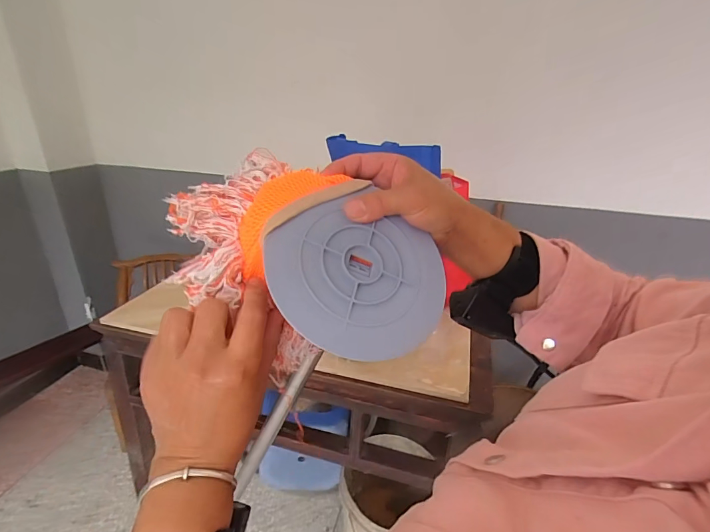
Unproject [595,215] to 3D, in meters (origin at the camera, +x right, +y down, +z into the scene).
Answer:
(0.818, -0.171, 1.311)

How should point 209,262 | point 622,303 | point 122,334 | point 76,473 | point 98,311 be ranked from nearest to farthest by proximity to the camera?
point 209,262 → point 622,303 → point 122,334 → point 76,473 → point 98,311

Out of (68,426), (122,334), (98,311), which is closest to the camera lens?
(122,334)

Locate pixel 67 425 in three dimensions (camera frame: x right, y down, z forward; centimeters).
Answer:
(-120.6, 67.2, 161.4)

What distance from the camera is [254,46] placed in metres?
1.645

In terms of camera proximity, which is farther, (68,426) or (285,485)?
(68,426)

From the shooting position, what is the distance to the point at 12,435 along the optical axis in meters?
1.561

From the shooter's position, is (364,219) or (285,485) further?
(285,485)

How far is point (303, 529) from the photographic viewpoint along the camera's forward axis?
4.186ft

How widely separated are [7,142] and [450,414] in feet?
8.062

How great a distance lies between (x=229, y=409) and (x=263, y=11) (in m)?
1.651

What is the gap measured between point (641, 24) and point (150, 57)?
1813mm

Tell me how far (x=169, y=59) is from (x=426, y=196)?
6.014 ft

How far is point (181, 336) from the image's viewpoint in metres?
0.247

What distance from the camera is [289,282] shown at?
268 mm

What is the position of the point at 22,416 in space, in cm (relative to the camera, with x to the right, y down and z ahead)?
(-141.7, 64.3, 164.0)

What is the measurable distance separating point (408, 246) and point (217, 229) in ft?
0.499

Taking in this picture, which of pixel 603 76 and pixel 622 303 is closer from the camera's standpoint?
pixel 622 303

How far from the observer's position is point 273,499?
1360 millimetres

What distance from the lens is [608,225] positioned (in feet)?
4.322

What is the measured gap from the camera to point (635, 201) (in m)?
1.260

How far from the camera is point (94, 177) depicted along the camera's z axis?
1703 mm

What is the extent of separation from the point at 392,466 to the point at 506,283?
58.6 cm
